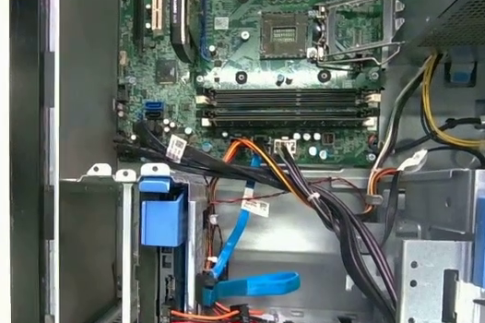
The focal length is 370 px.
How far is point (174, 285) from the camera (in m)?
0.223
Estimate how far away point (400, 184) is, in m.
0.269
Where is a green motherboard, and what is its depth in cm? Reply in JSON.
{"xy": [249, 76], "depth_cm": 34.2}
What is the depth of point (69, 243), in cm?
26.5
